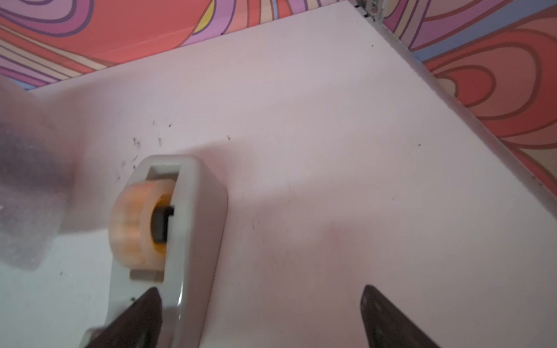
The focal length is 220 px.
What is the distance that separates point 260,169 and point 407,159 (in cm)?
12.7

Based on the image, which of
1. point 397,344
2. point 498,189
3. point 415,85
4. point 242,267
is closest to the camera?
point 397,344

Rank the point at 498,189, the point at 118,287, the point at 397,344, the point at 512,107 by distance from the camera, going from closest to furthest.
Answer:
the point at 397,344 < the point at 118,287 < the point at 498,189 < the point at 512,107

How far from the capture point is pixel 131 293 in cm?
12.3

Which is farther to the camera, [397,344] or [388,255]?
[388,255]

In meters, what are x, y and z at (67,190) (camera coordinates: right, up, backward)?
(-0.200, -0.015, -0.197)

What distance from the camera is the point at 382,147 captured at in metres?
0.204

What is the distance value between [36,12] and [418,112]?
1.587 ft

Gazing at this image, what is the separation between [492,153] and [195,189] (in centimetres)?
24.6

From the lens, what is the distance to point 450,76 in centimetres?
25.5

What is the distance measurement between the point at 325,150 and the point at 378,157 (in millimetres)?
45

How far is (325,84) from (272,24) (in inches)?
5.82

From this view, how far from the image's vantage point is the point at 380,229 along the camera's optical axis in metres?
0.167

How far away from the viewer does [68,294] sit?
155mm

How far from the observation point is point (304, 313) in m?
0.142

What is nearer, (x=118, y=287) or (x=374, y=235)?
(x=118, y=287)

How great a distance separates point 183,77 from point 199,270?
0.239 m

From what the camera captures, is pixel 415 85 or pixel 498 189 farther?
pixel 415 85

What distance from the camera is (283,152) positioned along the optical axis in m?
0.205

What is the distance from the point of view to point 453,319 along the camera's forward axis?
13.9cm

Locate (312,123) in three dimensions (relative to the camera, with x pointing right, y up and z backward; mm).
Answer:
(33, 47, -223)

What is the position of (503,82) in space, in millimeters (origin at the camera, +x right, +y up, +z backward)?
(200, 76, -209)

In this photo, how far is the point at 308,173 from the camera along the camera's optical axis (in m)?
0.192
